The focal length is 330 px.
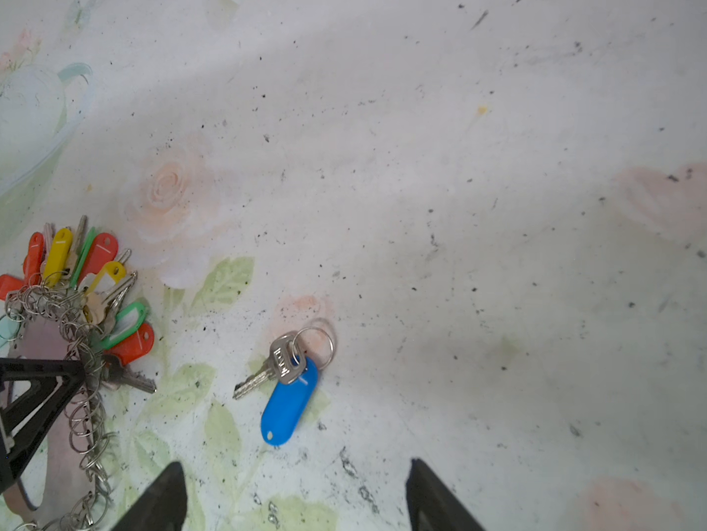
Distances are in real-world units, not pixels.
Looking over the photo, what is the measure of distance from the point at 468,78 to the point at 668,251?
117 millimetres

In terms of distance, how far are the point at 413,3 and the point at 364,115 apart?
0.068 meters

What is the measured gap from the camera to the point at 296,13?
0.783 ft

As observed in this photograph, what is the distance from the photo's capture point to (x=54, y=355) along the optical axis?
225mm

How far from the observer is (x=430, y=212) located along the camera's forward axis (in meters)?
0.188

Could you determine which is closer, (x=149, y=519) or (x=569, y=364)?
(x=149, y=519)

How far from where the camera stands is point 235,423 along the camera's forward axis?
0.186 metres

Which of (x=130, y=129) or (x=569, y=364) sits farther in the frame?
(x=130, y=129)

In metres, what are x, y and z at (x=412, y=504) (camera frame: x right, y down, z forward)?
(0.014, 0.058, 0.086)

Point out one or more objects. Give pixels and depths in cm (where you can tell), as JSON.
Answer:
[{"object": "keyring", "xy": [35, 343]}, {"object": "keys", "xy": [71, 263], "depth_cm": 23.8}, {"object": "blue-tagged key", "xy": [290, 402], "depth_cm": 17.4}]

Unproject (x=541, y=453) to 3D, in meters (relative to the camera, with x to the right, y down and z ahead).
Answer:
(0.079, 0.077, 0.156)

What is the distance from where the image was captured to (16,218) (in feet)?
0.903

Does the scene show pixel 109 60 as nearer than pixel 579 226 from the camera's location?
No

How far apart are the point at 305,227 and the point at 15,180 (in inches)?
12.82

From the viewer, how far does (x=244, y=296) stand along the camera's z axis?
0.665ft

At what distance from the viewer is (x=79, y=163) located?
26.7 centimetres

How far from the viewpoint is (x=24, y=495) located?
20.8 centimetres

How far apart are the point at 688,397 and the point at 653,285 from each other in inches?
1.64
